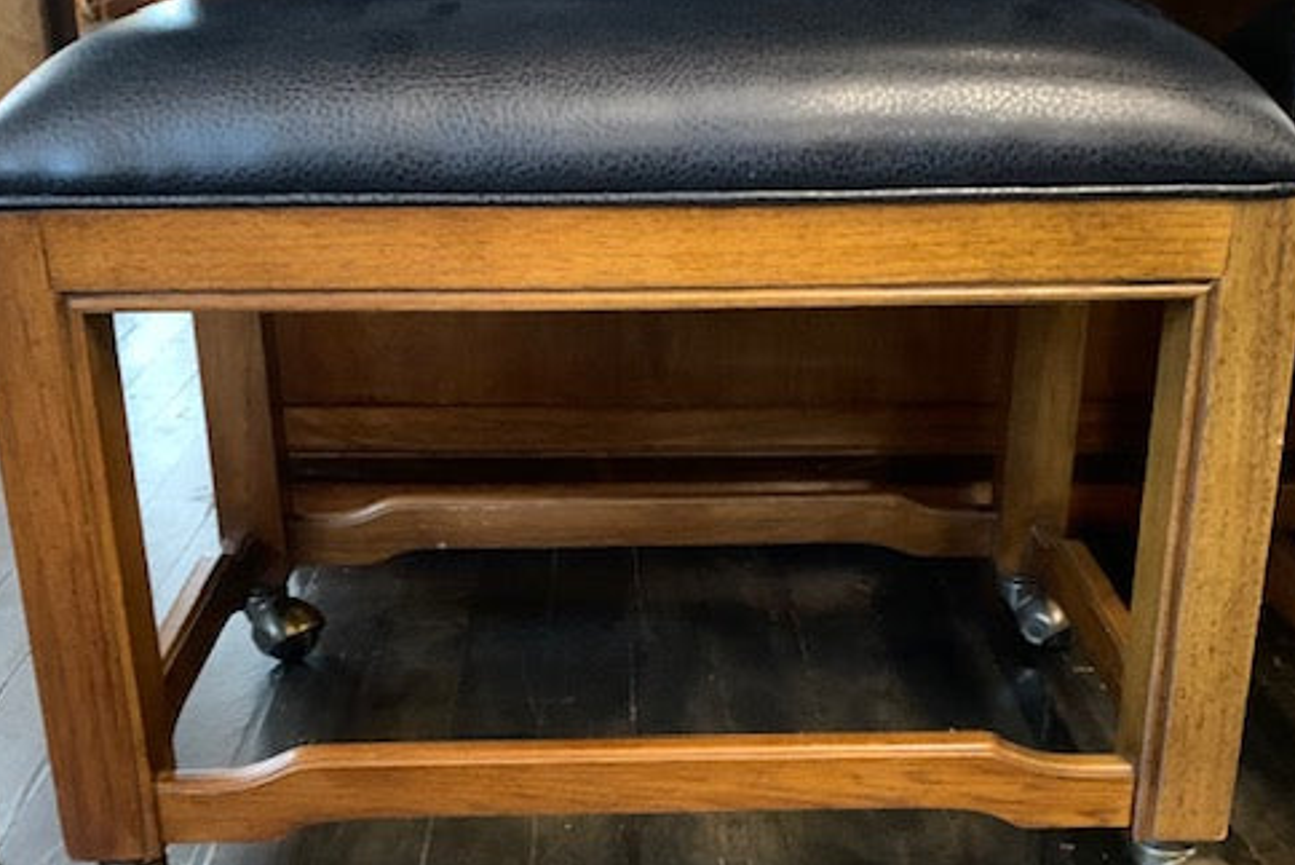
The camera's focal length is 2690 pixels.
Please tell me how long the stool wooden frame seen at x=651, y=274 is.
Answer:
549 millimetres.
